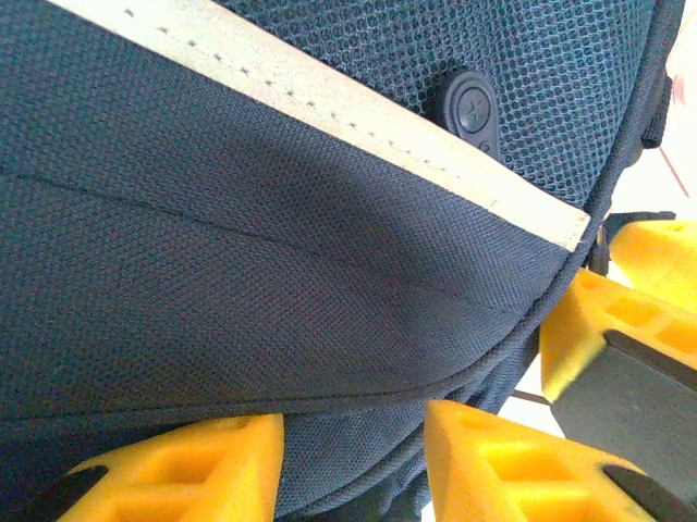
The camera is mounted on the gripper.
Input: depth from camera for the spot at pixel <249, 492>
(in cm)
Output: 6.8 cm
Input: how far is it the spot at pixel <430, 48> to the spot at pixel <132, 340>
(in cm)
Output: 7.1 cm
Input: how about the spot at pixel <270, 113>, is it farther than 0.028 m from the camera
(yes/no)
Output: Yes
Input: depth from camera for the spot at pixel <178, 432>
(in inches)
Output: 3.0 in
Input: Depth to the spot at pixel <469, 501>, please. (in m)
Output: 0.062 m
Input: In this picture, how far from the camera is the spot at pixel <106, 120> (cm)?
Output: 6.0 cm
